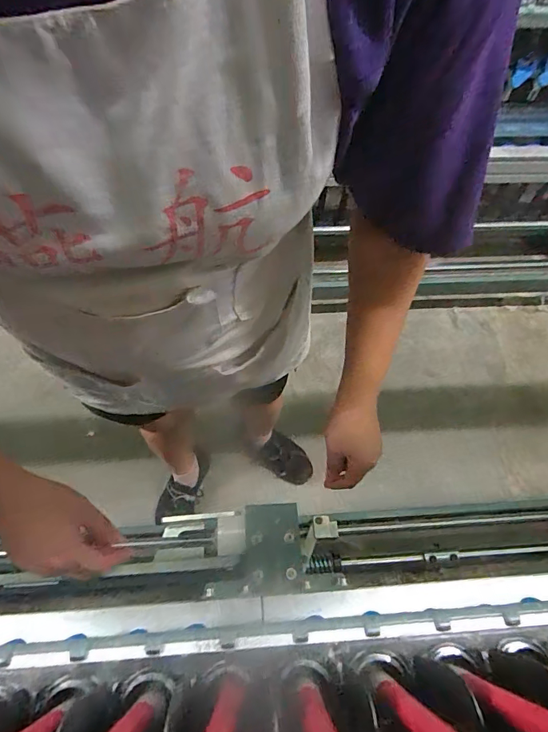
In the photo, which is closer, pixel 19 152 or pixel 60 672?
pixel 19 152

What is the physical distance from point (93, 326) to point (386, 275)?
0.844 feet

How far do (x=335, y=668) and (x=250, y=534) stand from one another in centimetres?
39.7

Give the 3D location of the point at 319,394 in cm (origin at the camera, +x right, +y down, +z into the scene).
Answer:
(15.1, 10.2, 136.7)

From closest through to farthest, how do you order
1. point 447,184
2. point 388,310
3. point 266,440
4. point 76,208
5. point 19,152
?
point 19,152 → point 76,208 → point 447,184 → point 388,310 → point 266,440

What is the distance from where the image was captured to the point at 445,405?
132.0cm

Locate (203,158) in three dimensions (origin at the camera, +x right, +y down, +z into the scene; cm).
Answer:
(-3.3, -9.7, 20.4)

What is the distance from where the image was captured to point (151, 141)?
0.19 meters

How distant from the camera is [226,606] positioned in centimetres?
63.8

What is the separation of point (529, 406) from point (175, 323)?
1.40 metres

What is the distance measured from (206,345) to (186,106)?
0.23 metres

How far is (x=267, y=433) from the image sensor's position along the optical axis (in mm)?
1170

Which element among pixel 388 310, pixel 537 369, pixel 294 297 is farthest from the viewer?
pixel 537 369

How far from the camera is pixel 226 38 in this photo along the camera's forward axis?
0.17 meters

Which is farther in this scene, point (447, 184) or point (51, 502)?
point (51, 502)

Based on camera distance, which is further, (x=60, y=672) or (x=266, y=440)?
(x=266, y=440)

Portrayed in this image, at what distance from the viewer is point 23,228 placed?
0.21 metres

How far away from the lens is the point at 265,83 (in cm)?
18.5

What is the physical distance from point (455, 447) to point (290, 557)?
0.74m

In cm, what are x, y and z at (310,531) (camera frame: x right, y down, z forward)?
(7.1, 32.4, 79.4)

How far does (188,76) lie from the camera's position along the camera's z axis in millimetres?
176

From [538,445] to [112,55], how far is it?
4.887 feet

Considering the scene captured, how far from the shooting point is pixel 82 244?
0.23 metres
